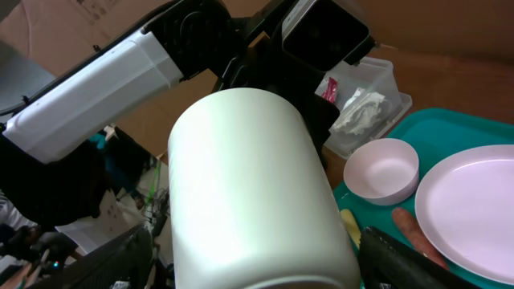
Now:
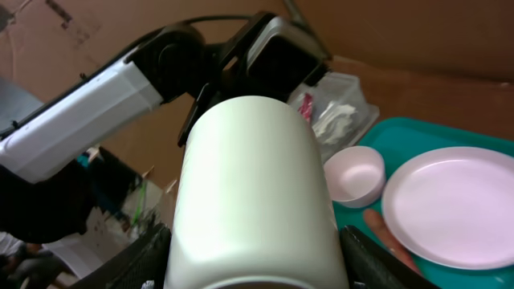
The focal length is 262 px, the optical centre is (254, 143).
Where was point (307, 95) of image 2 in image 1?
[331, 80]
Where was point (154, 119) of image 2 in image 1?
[170, 100]
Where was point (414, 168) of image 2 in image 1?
[453, 166]
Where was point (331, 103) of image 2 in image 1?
[358, 90]
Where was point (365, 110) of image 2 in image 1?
[396, 99]
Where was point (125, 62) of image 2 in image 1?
[143, 32]
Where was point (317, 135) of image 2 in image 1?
[342, 124]
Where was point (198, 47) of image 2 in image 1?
[225, 16]
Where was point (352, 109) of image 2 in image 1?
[382, 98]
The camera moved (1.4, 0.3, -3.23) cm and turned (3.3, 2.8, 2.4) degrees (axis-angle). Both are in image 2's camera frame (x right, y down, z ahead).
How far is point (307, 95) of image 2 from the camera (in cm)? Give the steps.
In image 1: (331, 80)
Lens distortion: small
With the camera's turn undone = (331, 80) rotated by (-3.3, -2.8, -2.4) degrees = (314, 94)
Disparity in x = 314 − 307 = 7 px, too small to triangulate
Depth by eye ≈ 71.7 cm
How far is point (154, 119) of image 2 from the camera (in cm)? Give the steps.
In image 1: (170, 100)
Lens distortion: small
With the camera's turn undone = (170, 100) rotated by (-3.3, -2.8, -2.4) degrees = (155, 119)
Disparity in x = 155 − 154 = 1 px, too small to triangulate
Depth by eye ≈ 86.0 cm
